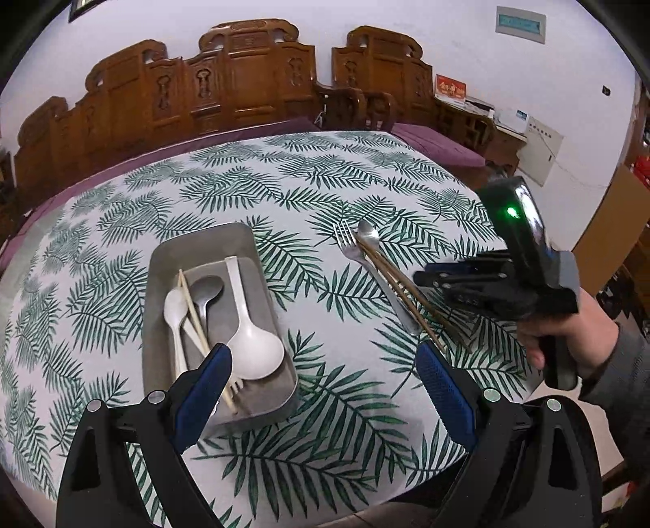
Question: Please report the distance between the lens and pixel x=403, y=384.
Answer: Roughly 21.2 centimetres from the viewpoint.

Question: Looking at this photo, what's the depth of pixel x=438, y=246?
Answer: Close to 34.7 centimetres.

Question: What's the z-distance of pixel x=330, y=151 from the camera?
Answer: About 56.5 centimetres.

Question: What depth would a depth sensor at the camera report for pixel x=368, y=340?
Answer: 24.2 centimetres from the camera.

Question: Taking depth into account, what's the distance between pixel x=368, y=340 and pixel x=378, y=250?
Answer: It's about 13.4 centimetres.

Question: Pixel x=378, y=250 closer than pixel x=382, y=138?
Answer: Yes

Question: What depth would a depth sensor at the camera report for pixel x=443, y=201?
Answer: It's roughly 44.3 centimetres from the lens.

